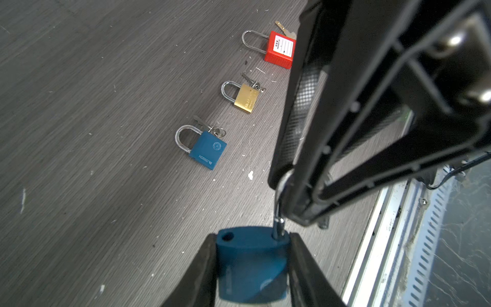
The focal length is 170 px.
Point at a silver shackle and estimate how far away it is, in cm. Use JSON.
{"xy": [186, 127], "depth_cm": 22.0}
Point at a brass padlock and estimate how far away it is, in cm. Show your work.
Location: (244, 101)
Edge pixels: (226, 81), (256, 100)
Apparent size = sqrt((256 - 226)^2 + (100 - 81)^2) = 36 px
Actual size: about 4.9 cm
Depth = focal length * actual size / apparent size = 170 * 4.9 / 36 = 23.1 cm
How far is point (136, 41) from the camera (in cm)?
23.4
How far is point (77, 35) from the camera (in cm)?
21.8
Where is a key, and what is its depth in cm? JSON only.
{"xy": [290, 34], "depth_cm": 30.0}
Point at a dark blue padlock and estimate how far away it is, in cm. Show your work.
Location: (253, 256)
Edge pixels: (218, 265), (287, 265)
Apparent size = 287 - 218 = 69 px
Actual size: about 3.4 cm
Depth = focal length * actual size / apparent size = 170 * 3.4 / 69 = 8.4 cm
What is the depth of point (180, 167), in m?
0.22
